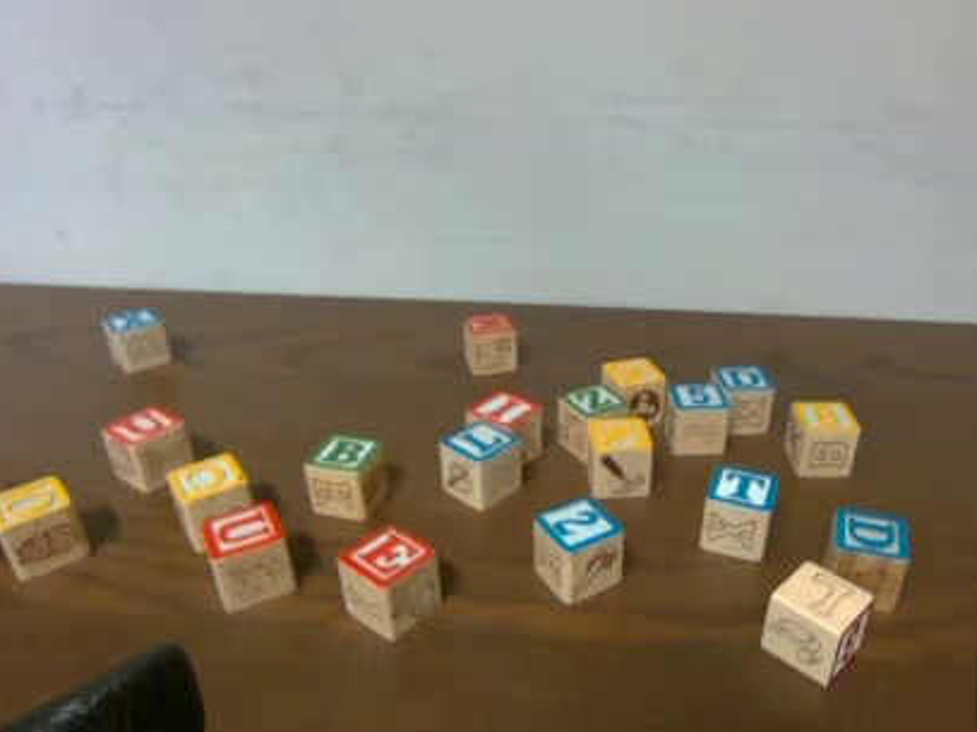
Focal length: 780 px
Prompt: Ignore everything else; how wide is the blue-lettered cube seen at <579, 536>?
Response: My estimate is 4.1cm.

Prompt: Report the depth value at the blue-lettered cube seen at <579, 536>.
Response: Approximately 33.0cm.

